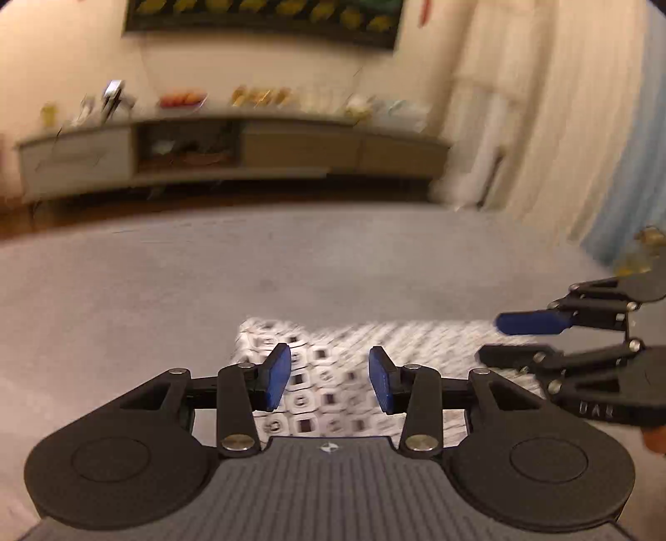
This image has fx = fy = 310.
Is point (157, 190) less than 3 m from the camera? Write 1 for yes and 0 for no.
1
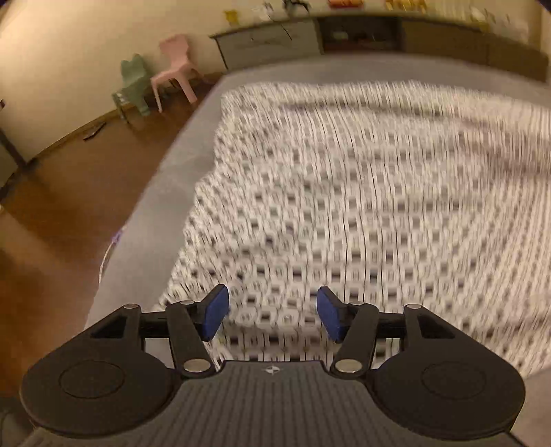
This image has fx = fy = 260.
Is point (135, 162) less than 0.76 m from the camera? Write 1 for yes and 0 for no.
0
